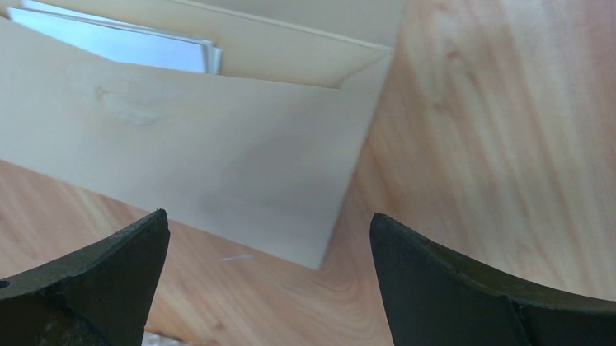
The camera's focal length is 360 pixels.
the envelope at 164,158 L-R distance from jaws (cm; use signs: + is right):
-5.2
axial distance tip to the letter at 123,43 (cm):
5.9
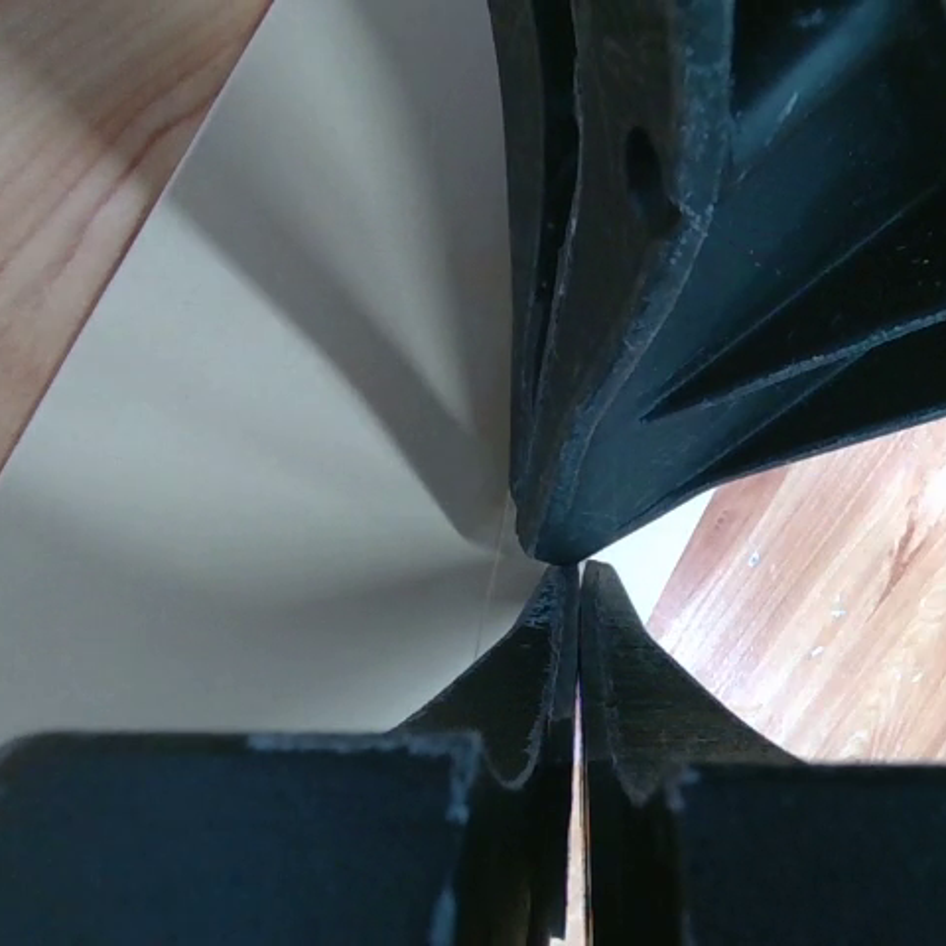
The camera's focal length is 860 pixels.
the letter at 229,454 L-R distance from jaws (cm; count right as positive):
-4.6
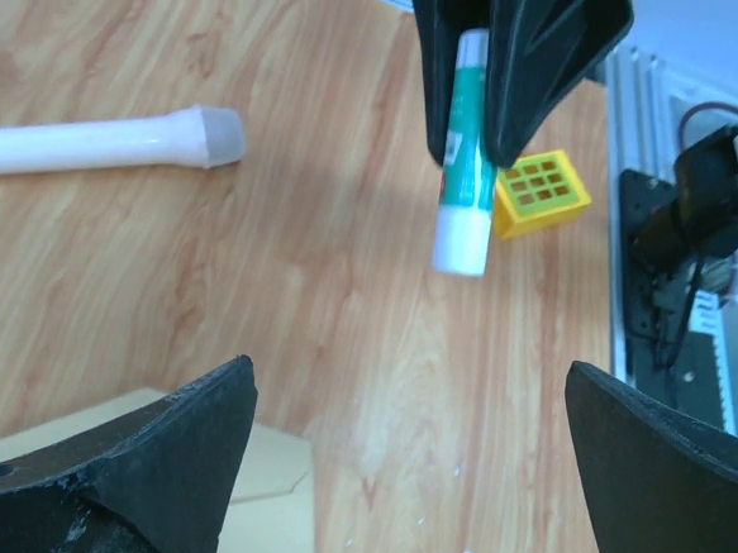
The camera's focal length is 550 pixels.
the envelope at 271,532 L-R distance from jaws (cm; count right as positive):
-9.5
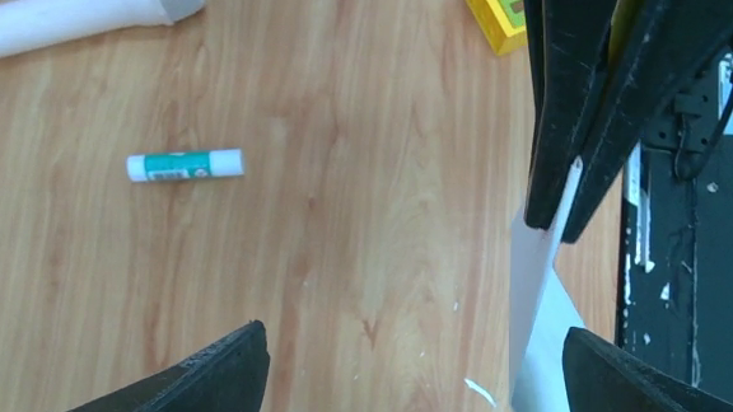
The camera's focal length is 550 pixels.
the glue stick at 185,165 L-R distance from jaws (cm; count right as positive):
-17.4
